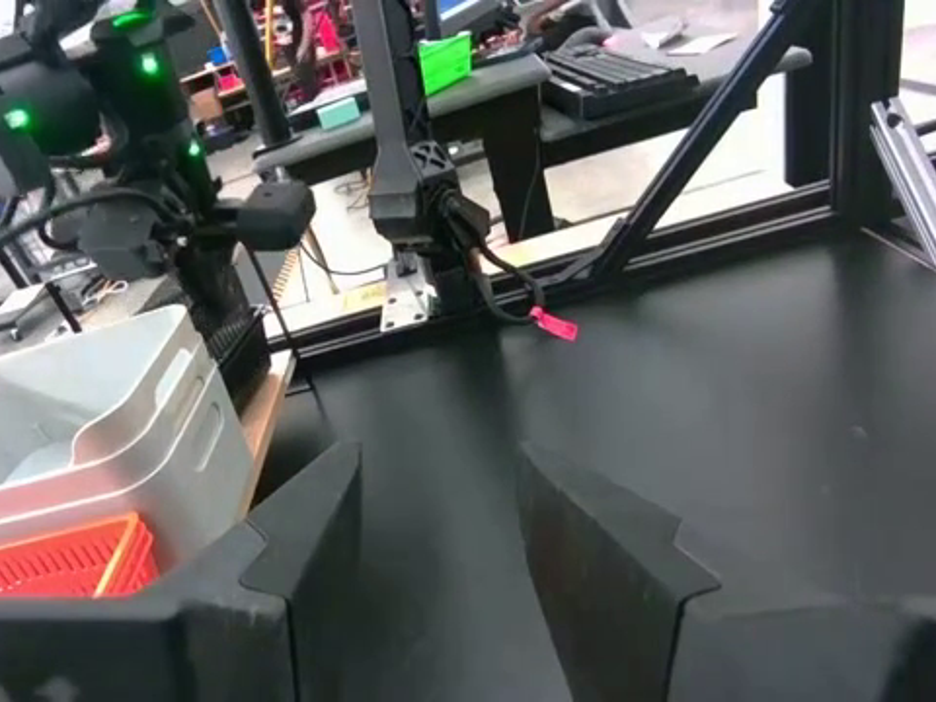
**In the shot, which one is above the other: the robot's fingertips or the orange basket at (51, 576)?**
the robot's fingertips

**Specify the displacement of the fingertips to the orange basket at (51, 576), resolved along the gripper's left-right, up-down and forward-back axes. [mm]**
197 mm to the left, 180 mm down, 191 mm forward

